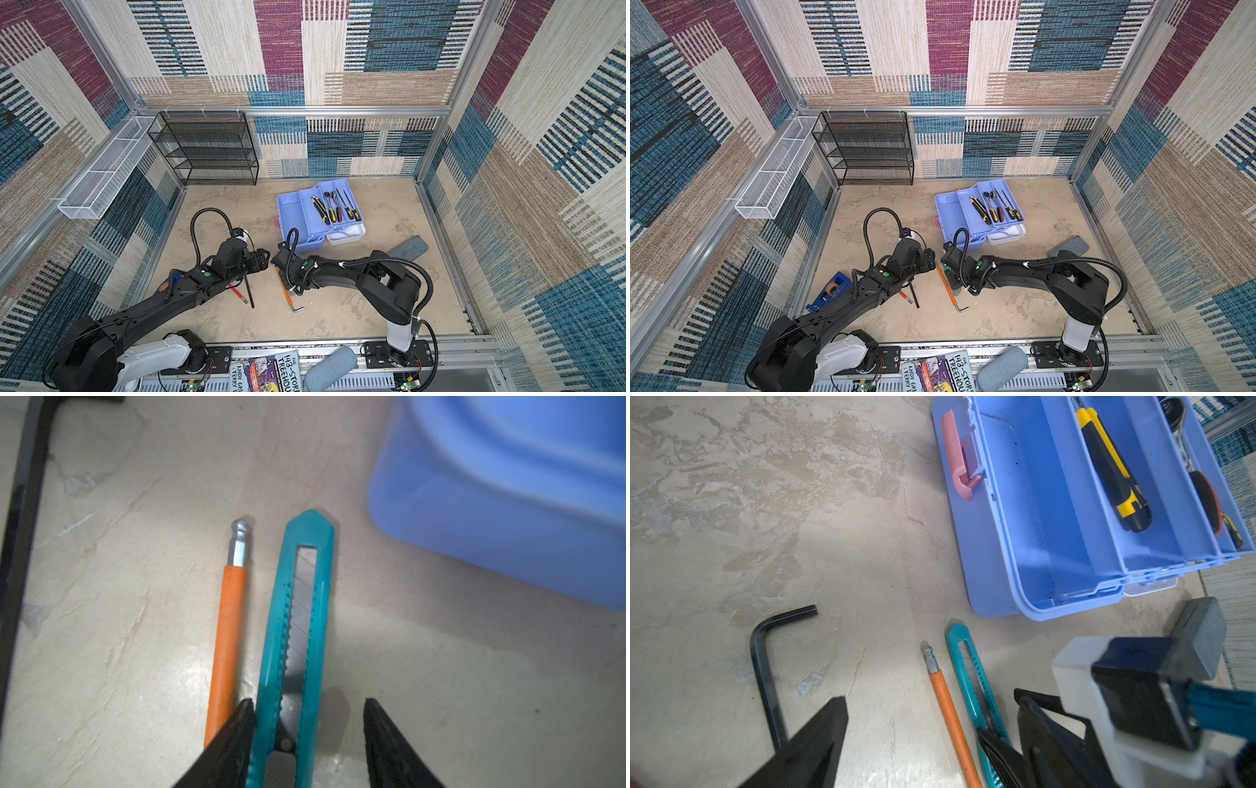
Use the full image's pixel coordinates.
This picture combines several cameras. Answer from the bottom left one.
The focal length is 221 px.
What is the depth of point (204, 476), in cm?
11.6
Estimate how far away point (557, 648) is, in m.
0.11
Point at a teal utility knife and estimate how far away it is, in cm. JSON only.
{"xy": [298, 617], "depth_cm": 10.5}
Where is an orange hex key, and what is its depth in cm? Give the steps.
Position in the image: (230, 633)
Edges: (217, 632), (240, 635)
Size in pixels = √((240 − 217)² + (635 − 632)²) = 23 px
Actual size ≈ 1.1 cm
Distance from the camera = focal length × actual size / size in pixels = 221 × 1.1 / 23 = 10.6 cm
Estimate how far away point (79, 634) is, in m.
0.11
